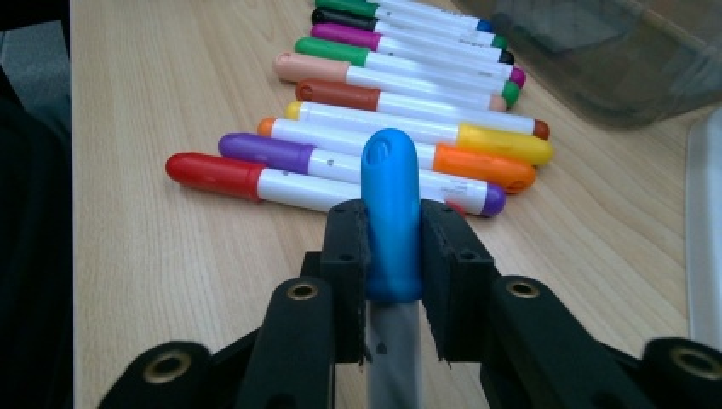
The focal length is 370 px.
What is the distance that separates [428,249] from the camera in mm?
92

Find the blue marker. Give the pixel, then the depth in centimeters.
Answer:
[389,190], 10.2 centimeters

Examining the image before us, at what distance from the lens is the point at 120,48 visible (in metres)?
0.245

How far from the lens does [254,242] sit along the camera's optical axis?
0.530ft

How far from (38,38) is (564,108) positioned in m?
1.826

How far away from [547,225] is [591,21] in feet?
0.359

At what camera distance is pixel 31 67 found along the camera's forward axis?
125.9 centimetres

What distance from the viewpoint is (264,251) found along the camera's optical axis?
159mm

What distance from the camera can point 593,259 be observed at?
0.522 ft

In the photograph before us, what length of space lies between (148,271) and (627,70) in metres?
0.242

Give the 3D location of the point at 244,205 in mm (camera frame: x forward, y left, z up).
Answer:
(173, 54, 0)

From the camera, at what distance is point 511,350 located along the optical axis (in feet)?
0.199

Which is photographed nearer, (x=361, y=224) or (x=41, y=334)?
(x=361, y=224)

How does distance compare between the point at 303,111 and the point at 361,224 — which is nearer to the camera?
the point at 361,224

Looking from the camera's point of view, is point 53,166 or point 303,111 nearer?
point 303,111

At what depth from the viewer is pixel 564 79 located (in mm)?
213

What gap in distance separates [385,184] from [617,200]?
139 millimetres

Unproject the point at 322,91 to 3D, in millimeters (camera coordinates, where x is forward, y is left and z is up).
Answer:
(199, 20, 61)
